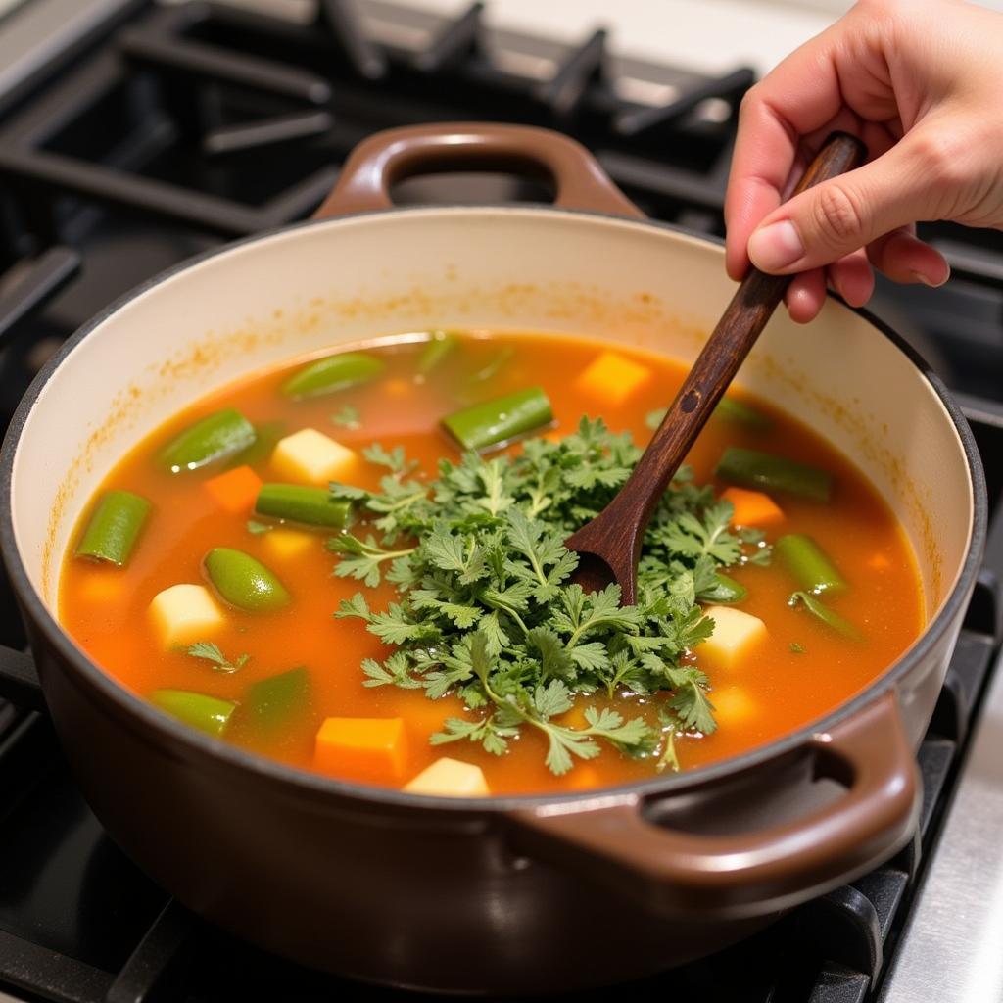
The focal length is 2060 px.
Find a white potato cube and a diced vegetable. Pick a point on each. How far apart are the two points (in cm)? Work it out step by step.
White potato cube: pixel (311, 457), depth ≈ 57.7 cm
Diced vegetable: pixel (774, 473), depth ≈ 57.7 cm
Offset in the image plane ≈ 12.9 cm
Depth offset = 57.7 − 57.7 = 0.0 cm
Distance = √(offset in the image plane² + depth offset²) = √(12.9² + 0.0²) = 12.9 cm
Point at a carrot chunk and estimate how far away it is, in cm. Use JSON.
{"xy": [362, 747], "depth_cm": 48.8}
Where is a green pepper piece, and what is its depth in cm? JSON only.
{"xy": [333, 374], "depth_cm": 61.3}
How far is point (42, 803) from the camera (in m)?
0.518
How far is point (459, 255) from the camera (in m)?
0.609
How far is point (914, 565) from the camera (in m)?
0.552
